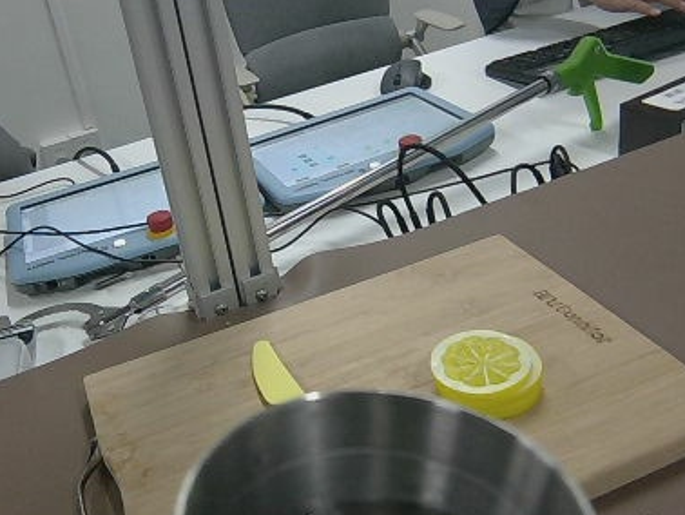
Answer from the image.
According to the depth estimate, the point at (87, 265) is 89.4 centimeters from the camera.
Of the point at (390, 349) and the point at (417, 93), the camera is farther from the point at (417, 93).
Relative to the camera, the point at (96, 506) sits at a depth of 47.6 centimeters.
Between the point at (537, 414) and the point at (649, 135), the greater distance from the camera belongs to the point at (649, 135).
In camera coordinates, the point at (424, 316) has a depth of 57.5 centimeters.
